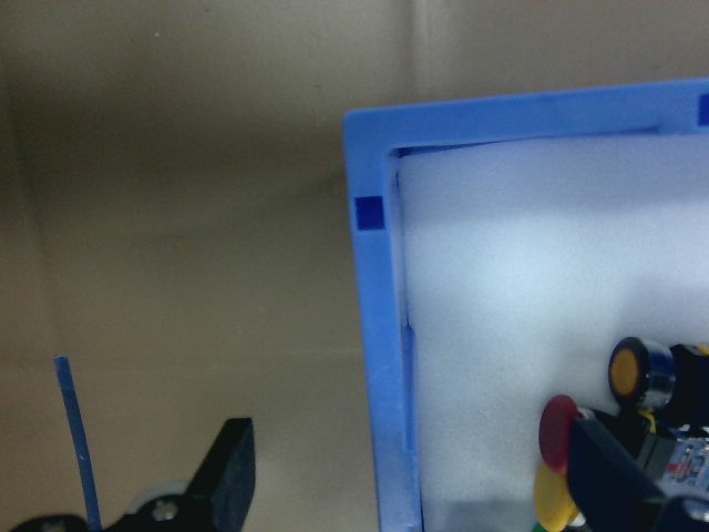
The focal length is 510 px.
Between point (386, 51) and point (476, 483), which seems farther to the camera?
point (476, 483)

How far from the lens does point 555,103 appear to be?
13.9 centimetres

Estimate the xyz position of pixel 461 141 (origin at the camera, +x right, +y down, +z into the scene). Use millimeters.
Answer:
(29, -35, 145)

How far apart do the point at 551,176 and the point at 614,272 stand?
0.199 ft

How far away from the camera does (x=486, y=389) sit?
29.1cm

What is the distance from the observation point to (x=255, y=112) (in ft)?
0.933

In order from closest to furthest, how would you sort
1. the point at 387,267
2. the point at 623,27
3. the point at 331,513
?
the point at 387,267, the point at 623,27, the point at 331,513

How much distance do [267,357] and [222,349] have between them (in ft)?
0.095

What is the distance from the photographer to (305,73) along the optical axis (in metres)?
0.277

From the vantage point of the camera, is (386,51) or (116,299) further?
(116,299)

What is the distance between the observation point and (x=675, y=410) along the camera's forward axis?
0.788ft

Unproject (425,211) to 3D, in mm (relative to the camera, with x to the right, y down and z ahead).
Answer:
(36, -30, 274)

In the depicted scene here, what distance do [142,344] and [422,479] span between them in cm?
19.2

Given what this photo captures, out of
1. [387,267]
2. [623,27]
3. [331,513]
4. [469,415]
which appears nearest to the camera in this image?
[387,267]

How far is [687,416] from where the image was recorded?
0.783ft

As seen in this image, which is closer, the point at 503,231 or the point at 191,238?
the point at 503,231

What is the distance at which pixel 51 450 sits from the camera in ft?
1.149

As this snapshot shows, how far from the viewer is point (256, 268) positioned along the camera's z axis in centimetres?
30.5

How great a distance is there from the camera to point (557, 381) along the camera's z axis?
28.6 centimetres

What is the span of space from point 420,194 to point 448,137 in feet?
0.420

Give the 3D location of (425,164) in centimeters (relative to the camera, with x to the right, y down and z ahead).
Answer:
(3.5, -5.4, 27.0)

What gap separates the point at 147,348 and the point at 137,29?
188 mm

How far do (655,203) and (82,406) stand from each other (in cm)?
36.6
